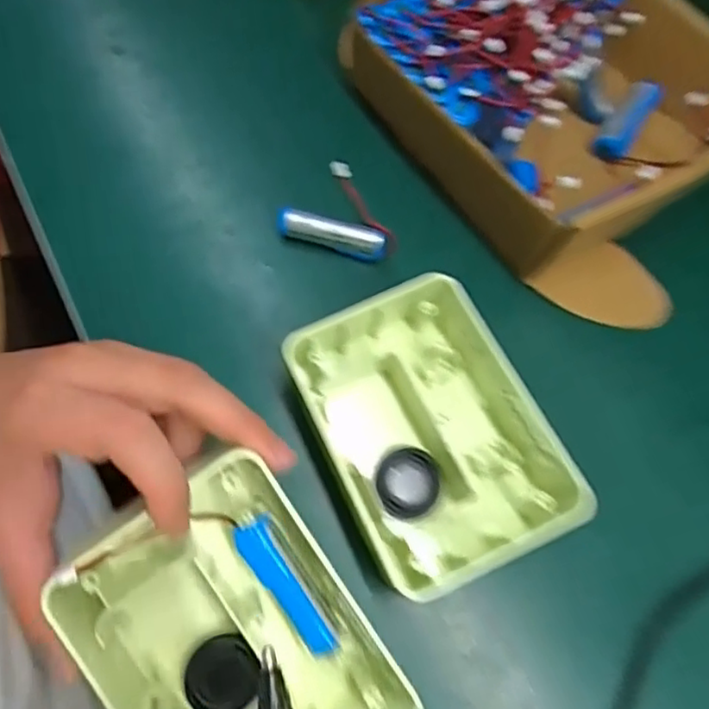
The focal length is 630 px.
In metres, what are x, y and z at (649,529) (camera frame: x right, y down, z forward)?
(0.156, 0.091, 0.379)

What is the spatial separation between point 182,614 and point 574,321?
285 mm

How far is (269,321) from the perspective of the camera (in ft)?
1.331

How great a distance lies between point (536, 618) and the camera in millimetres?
357

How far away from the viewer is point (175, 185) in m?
0.965

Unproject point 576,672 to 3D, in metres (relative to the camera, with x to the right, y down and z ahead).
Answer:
(0.106, 0.152, 0.347)

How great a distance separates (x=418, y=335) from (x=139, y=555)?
0.204 meters

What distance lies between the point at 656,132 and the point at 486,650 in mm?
360

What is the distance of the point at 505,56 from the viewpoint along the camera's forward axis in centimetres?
37.0

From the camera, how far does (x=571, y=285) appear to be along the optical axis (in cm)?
41.9

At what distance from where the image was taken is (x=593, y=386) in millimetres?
412

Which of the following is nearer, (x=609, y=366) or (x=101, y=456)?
(x=101, y=456)

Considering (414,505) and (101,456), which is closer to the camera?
(101,456)

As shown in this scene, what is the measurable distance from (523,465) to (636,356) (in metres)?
0.112

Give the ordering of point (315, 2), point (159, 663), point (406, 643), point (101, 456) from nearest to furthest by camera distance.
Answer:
point (101, 456)
point (159, 663)
point (406, 643)
point (315, 2)

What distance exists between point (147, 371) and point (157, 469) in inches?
1.62

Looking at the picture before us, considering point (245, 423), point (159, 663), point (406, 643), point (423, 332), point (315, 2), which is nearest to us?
point (245, 423)

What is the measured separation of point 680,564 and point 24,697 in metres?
0.343

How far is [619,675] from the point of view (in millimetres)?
347

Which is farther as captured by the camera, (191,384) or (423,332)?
(423,332)

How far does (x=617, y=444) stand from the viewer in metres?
0.400

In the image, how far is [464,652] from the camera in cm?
35.4

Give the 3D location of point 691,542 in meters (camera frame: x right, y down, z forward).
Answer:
(0.175, 0.096, 0.374)
